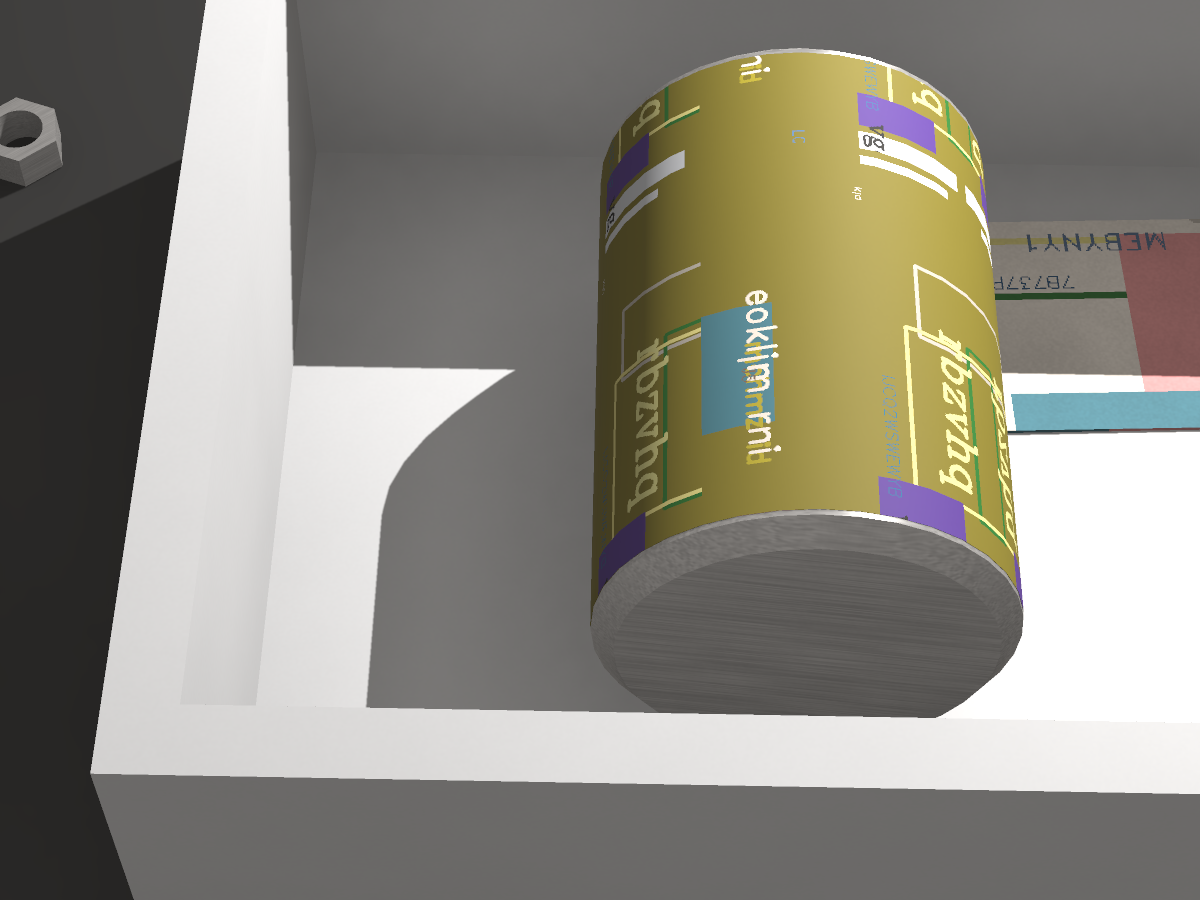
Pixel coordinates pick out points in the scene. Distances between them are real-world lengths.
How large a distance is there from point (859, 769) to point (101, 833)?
0.496 feet

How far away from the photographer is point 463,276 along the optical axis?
1.716ft

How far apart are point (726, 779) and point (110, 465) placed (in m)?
0.17

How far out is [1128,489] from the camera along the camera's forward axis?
493 mm

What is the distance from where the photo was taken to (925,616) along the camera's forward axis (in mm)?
418

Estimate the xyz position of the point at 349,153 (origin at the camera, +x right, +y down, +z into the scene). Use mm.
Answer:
(-54, -64, 542)

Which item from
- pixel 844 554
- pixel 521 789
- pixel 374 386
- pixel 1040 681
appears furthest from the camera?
pixel 374 386

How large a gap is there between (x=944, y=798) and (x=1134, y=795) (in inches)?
1.11

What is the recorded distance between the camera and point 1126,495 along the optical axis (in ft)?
1.62

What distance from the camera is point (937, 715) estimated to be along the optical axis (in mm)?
446

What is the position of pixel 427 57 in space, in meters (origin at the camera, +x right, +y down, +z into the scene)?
(-0.036, -0.081, 0.518)

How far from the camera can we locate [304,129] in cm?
52.1

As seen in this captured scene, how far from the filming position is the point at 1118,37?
510mm

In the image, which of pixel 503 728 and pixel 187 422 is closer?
pixel 503 728

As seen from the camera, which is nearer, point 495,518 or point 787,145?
point 787,145

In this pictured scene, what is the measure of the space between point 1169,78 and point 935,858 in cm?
19.9

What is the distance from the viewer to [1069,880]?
15.76 inches
